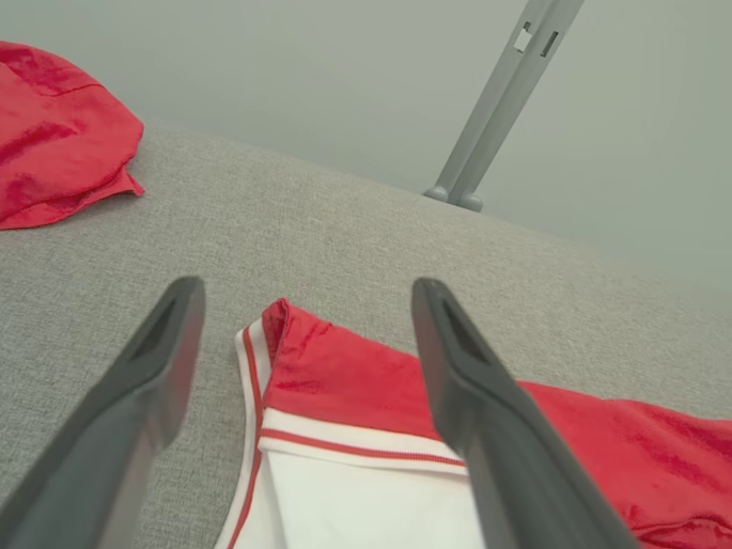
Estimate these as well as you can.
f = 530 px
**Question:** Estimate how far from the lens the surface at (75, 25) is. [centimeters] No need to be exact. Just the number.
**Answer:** 57

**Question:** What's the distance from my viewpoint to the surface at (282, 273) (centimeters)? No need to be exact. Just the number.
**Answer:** 30

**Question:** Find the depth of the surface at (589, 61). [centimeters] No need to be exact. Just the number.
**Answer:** 69

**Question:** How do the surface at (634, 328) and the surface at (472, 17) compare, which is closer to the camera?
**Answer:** surface at (634, 328)

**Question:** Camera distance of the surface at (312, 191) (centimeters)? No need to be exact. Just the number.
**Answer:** 39

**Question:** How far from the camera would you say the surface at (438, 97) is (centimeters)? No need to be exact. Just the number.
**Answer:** 69

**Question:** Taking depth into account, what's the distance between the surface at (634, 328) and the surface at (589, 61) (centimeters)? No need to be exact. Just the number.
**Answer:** 43

